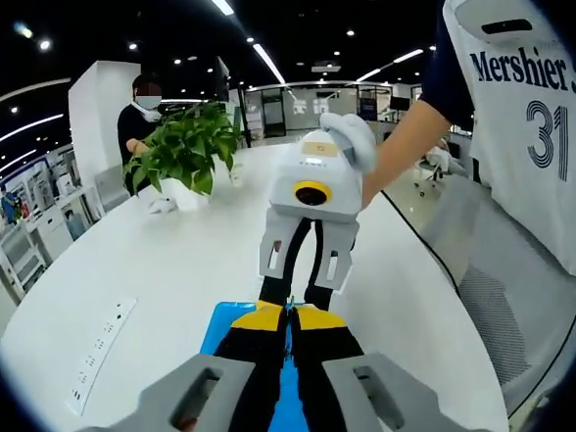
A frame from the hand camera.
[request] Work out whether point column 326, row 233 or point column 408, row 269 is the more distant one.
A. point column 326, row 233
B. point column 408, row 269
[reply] B. point column 408, row 269
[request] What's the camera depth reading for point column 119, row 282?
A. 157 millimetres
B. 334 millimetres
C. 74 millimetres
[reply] B. 334 millimetres
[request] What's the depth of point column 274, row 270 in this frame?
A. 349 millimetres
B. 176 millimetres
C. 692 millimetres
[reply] B. 176 millimetres
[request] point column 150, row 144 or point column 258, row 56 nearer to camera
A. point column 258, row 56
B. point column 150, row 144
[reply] B. point column 150, row 144
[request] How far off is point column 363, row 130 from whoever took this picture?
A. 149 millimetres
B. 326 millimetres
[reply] A. 149 millimetres
